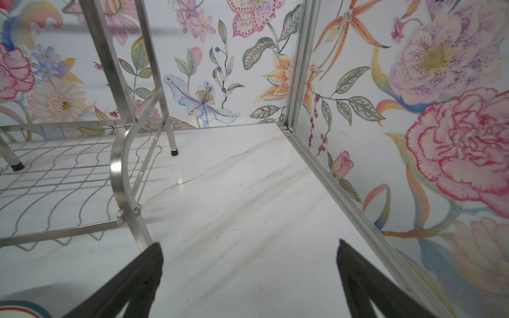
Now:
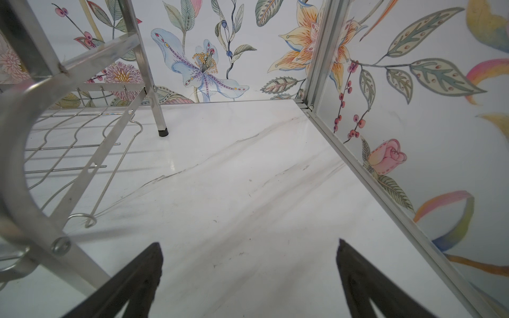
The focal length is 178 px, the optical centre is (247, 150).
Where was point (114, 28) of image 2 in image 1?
[136, 75]
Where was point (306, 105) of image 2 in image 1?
[287, 127]
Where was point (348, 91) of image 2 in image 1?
[315, 116]
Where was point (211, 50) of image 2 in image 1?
[210, 88]
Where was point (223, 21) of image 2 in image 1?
[218, 68]
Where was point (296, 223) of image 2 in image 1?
[272, 210]
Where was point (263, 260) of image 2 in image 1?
[249, 233]
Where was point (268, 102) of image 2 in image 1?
[256, 125]
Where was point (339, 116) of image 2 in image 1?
[311, 135]
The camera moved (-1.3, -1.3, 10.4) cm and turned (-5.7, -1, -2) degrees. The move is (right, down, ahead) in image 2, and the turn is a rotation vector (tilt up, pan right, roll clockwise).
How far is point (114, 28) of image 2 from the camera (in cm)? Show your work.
Same point in image 1: (136, 75)
Lens distortion: small, but non-square pixels can throw off triangulation
Depth by eye ≈ 36.5 cm
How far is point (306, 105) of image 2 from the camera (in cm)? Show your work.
Same point in image 1: (287, 127)
Lens distortion: small
With the camera's turn undone = (287, 127) rotated by (5.7, 1, 2) degrees = (292, 110)
Shift in x = 292 - 306 = -14 px
Pixels from centre = 292 - 247 = 45 px
Depth = (focal length × move right - pixels from centre × move ahead) / shift = (178 × (-1.3) - 45 × 10.4) / (-14) = (-231.4 - 468) / (-14) = -699.4 / (-14) = 50.0 cm
